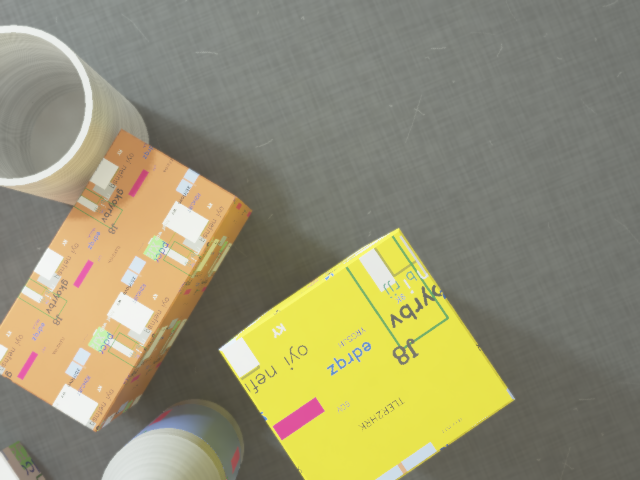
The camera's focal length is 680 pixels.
> Which is further off, the box seen at [118, 282] or the spot at pixel [232, 2]? Tell me briefly.
That would be the spot at pixel [232, 2].
> Checking: how far is the spot at pixel [442, 87] from my camera right now? Round it. Tell me briefly.
It's 16 inches away.
> Estimate the camera's range to the spot at pixel [29, 51]. Round it. Tell me briefly.
Somewhere near 13 inches.
> nearer the camera? the spot at pixel [31, 375] or the spot at pixel [191, 403]
Tell me briefly.
The spot at pixel [31, 375] is the nearer one.
